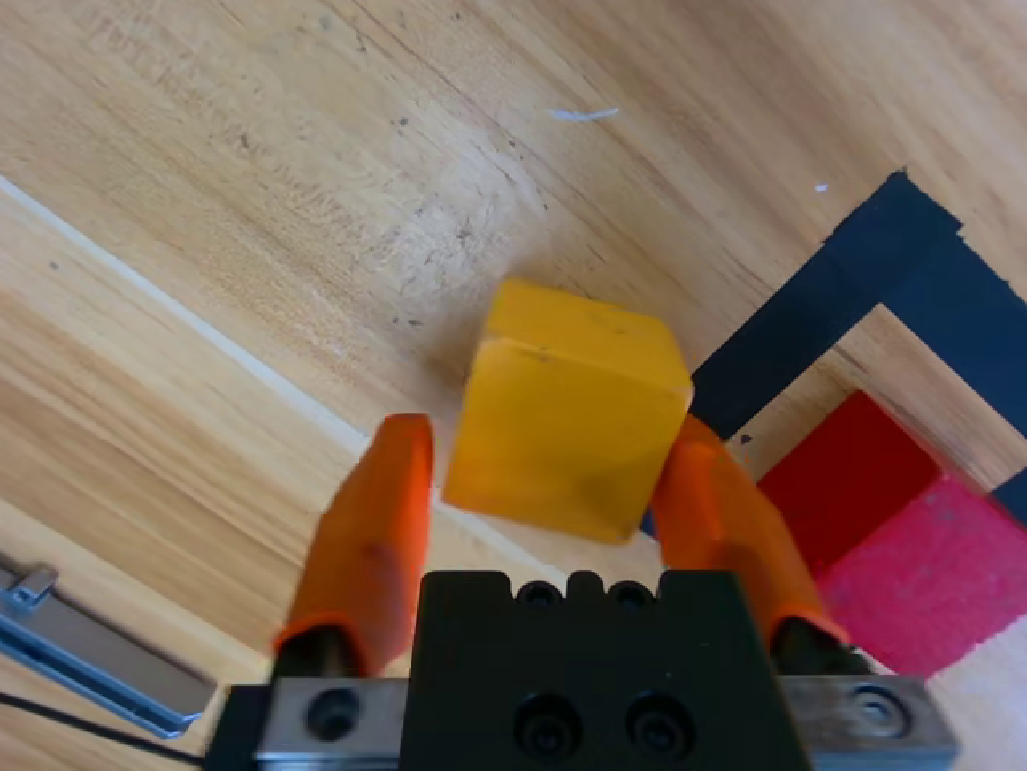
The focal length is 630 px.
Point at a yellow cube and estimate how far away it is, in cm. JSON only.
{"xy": [580, 386], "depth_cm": 11.5}
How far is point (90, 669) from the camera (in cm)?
19.2
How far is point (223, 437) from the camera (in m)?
0.171
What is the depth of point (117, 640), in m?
0.202
